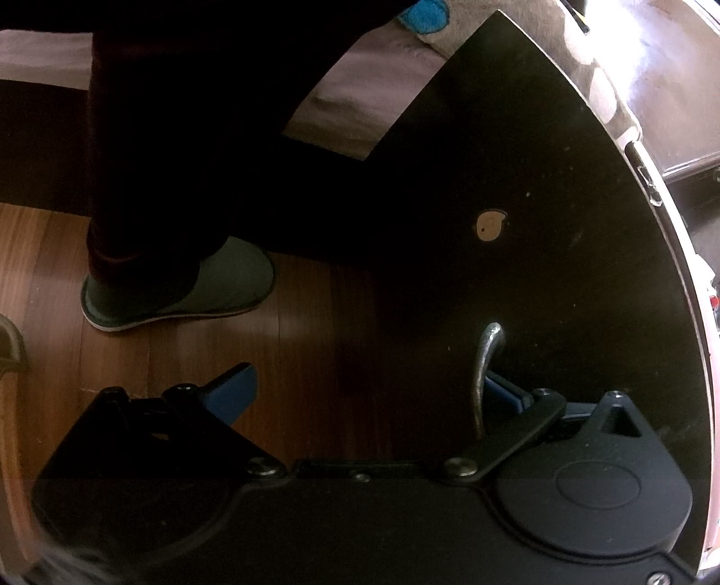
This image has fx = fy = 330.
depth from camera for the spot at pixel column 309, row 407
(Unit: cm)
42.5
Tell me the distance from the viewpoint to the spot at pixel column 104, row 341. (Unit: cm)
30.1
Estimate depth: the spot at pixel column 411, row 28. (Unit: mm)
191
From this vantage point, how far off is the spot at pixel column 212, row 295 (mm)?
360
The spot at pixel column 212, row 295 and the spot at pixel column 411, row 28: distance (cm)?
33.5
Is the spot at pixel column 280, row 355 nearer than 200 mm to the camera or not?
No.
